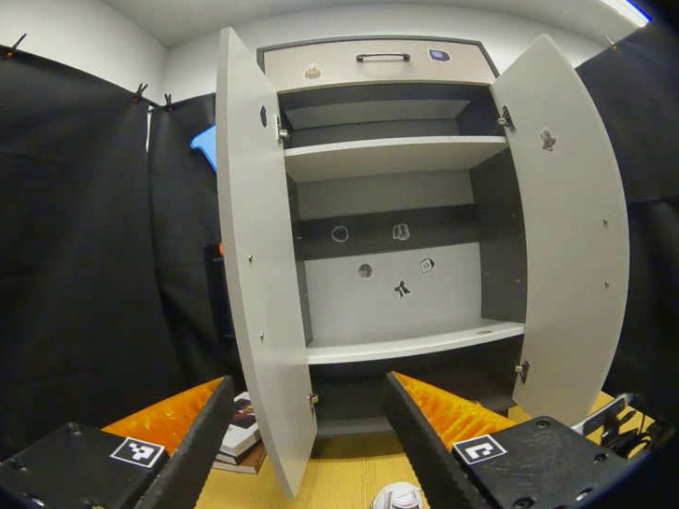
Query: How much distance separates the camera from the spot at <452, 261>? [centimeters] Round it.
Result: 78 cm
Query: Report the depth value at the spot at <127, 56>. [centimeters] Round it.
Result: 115 cm
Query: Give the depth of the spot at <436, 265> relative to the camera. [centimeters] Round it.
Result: 78 cm
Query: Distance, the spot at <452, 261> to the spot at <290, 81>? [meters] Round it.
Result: 0.66 m
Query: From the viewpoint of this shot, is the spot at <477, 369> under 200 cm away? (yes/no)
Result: Yes
